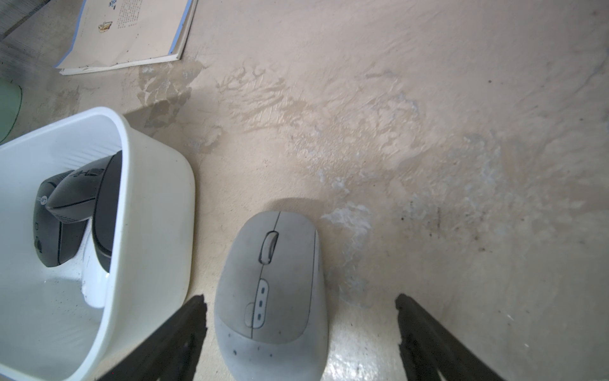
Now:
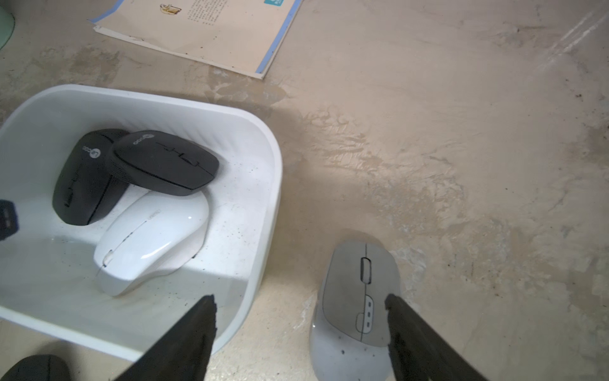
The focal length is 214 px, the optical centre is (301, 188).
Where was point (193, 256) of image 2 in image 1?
hidden
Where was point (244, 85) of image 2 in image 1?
[167, 73]
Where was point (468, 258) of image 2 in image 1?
[432, 202]
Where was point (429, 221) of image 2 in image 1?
[371, 164]
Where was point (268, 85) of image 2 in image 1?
[186, 63]
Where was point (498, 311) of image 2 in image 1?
[486, 274]
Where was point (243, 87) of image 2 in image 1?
[165, 75]
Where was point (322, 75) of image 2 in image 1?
[234, 27]
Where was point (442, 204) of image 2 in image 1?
[388, 136]
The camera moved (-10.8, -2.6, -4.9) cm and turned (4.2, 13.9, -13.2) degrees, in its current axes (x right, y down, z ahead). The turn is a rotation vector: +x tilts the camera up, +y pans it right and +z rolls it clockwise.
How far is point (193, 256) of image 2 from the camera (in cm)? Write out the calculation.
In image 1: hidden, so can't triangulate
Estimated depth: about 20.8 cm
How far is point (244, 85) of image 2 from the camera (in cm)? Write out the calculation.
In image 1: (167, 73)
Lens distortion: small, but non-square pixels can throw off triangulation
Estimated depth: about 26.1 cm
